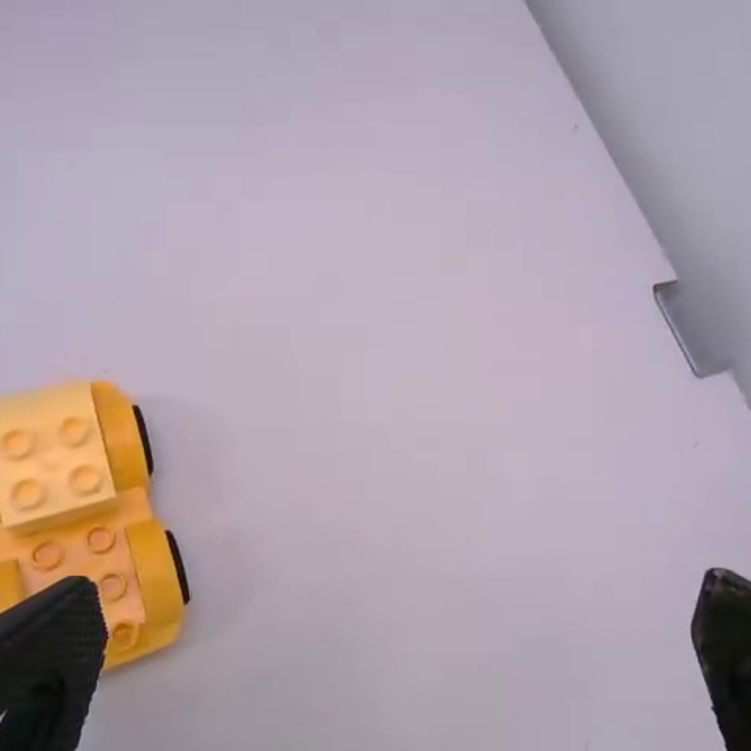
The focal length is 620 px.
Query: Distance of the pale yellow block located at <41, 434> from the gripper fingertips, in centimeters?
Result: 14.8 centimeters
Query: Verify: TCP axis passes within 5 centimeters of the black wheel located at <177, 556>.
Result: no
Query: From the tips of the fingers, how far is it to the car, in centimeters?
Result: 14.2 centimeters
Query: How far should the end effector advance along its axis to be level with the black wheel located at <177, 556>, in centimeters?
Result: 9.6 centimeters
